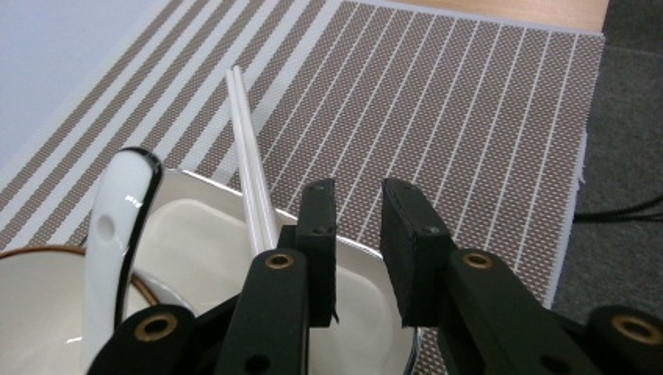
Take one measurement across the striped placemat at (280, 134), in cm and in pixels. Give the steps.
Actual span ≈ 29.6 cm
Edges: (71, 112), (577, 166)
Span in the image = sqrt((577 - 71)^2 + (166 - 112)^2) = 509 px
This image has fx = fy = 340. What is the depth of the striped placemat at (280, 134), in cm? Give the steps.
Distance from the camera = focal length * actual span / span in the image = 340 * 29.6 / 509 = 19.8 cm
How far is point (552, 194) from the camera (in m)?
0.148
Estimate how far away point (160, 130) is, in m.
0.204
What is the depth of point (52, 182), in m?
0.202
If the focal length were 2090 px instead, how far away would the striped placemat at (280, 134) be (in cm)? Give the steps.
Distance from the camera = focal length * actual span / span in the image = 2090 * 29.6 / 509 = 121.5 cm
